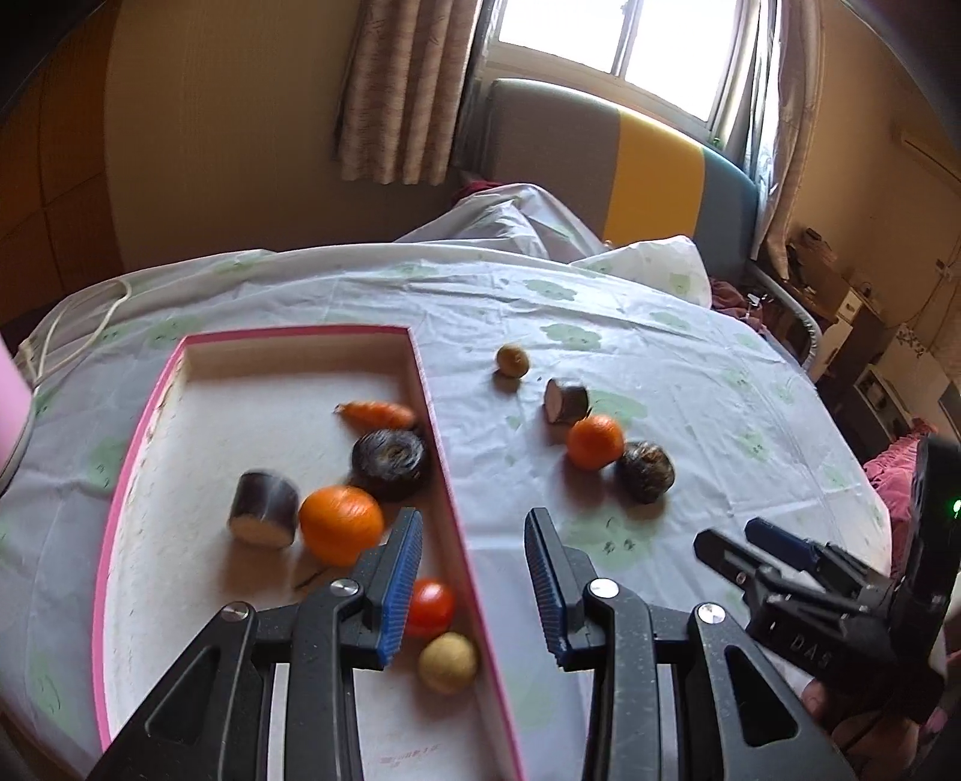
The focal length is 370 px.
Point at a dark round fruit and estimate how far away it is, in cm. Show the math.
Pixel: (388, 459)
Endpoints: (351, 464), (429, 464)
Size in the image = 429 − 351 = 78 px
Physical size ≈ 4.2 cm
Distance = focal length × physical size ÷ size in the image = 370 × 4.2 ÷ 78 = 19.9 cm
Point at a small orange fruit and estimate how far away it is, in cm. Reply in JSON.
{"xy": [342, 521], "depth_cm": 15.4}
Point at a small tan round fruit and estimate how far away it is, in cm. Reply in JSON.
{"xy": [448, 660], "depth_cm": 12.9}
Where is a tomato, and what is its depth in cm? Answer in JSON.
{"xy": [432, 603], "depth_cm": 14.5}
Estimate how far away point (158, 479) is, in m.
0.168
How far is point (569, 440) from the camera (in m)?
0.239
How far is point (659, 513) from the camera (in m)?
0.230
